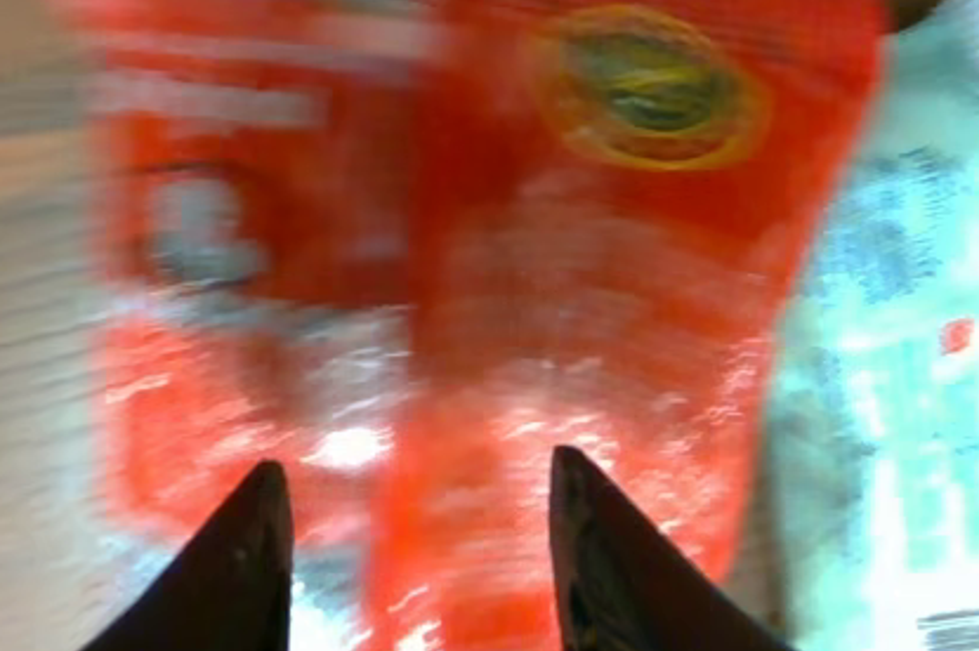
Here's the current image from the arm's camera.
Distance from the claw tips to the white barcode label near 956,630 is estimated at 10.6 centimeters.
